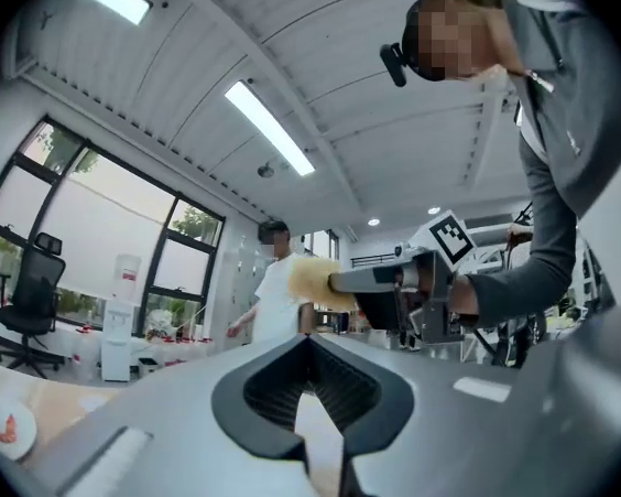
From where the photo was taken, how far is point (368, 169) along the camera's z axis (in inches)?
88.04

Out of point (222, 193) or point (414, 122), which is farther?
point (222, 193)

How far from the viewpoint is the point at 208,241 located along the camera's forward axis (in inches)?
105.52

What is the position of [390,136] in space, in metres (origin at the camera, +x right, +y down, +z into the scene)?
(0.966, -1.375, 1.699)

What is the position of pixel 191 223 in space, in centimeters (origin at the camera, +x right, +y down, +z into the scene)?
(-200.4, -44.0, 243.4)

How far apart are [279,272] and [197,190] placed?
7.818 feet

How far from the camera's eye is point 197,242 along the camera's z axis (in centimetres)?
247.6

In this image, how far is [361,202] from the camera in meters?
2.971

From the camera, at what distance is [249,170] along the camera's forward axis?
234.9cm

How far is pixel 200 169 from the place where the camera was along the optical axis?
88.68 inches

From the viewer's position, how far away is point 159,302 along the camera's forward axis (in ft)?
5.797

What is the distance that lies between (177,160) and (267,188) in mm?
1497

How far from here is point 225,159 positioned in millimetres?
2120

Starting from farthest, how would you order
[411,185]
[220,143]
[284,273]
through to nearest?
[411,185], [220,143], [284,273]

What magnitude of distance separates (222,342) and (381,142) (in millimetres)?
3302

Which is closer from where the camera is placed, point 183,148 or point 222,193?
point 183,148

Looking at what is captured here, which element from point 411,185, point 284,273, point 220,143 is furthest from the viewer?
point 411,185

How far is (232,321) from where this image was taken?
6.752 ft

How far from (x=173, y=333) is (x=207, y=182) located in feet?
7.654

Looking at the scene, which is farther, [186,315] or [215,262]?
[215,262]

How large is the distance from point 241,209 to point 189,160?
48.57 inches

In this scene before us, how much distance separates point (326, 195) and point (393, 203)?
1233 millimetres

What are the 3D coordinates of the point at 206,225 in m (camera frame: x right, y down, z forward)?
(-1.865, -0.427, 2.693)
